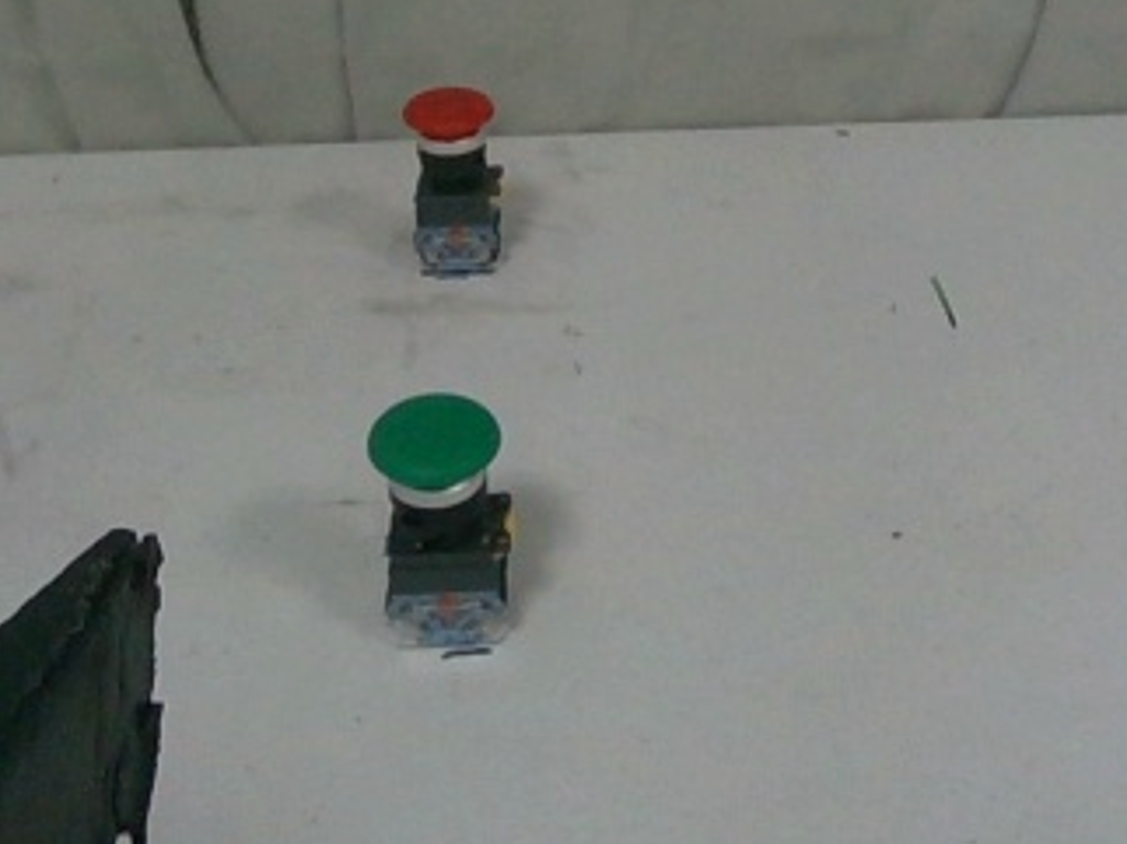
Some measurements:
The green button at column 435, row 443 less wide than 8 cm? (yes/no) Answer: Yes.
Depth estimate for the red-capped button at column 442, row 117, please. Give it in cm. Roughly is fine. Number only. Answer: 58
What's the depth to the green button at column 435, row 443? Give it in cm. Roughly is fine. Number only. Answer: 40
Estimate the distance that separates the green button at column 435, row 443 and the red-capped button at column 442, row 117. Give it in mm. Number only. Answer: 213
